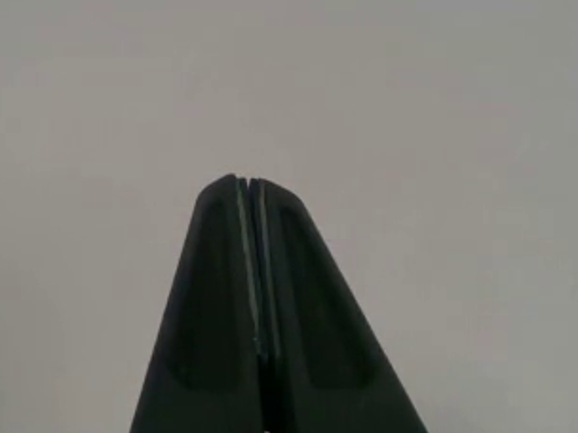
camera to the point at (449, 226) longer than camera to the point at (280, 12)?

No

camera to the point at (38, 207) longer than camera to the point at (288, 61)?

No

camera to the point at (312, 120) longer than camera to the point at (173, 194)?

Yes

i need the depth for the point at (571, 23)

The depth is 0.590 meters.

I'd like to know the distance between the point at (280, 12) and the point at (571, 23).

0.259 meters

